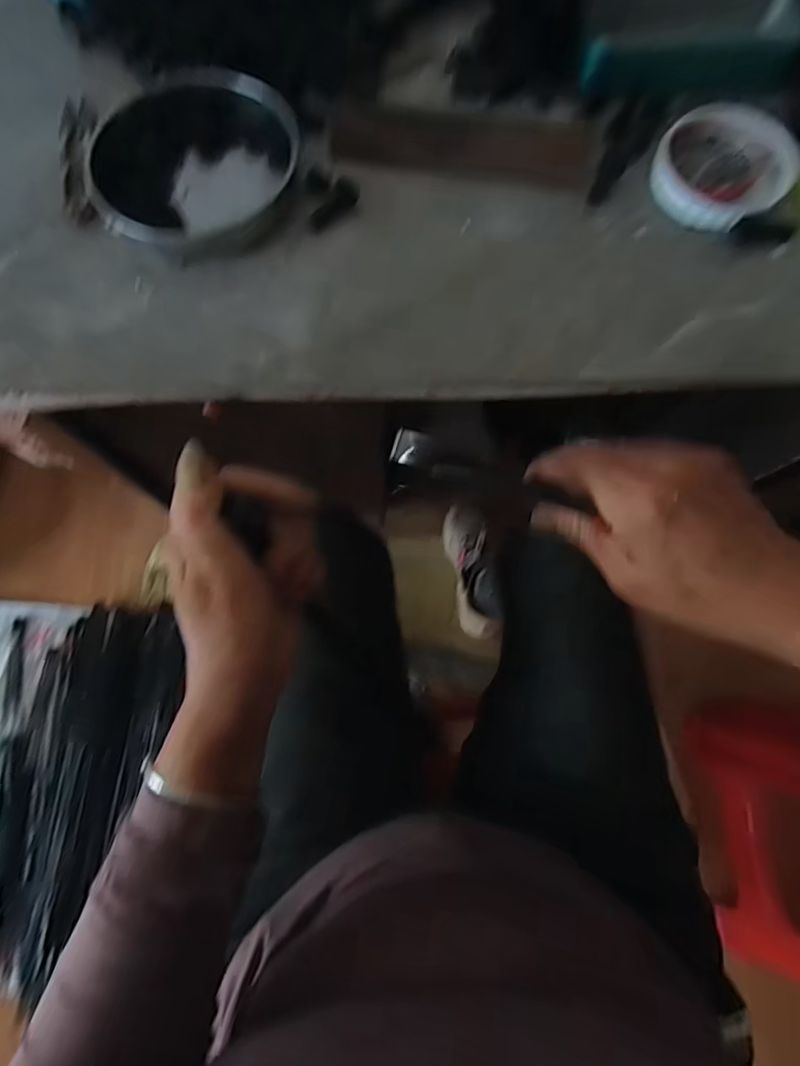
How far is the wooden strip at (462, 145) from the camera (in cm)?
38.8
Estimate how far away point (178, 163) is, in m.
0.358
